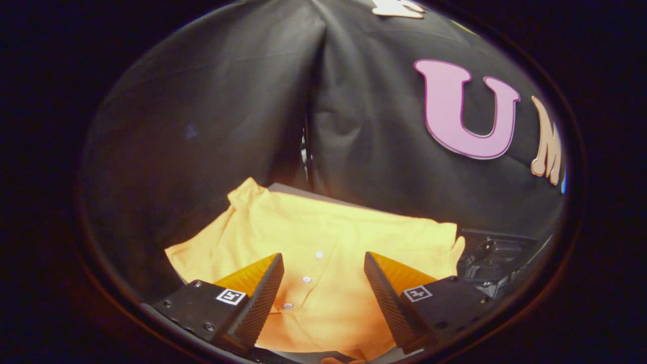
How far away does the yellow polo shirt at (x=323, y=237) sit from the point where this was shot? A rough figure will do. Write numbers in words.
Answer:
Twenty-two centimetres.
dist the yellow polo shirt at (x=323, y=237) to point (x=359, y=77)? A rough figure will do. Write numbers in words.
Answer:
Fifty centimetres.
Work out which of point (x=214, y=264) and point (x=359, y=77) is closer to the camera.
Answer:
Point (x=214, y=264).
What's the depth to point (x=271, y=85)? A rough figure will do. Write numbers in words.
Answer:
Forty-one centimetres.
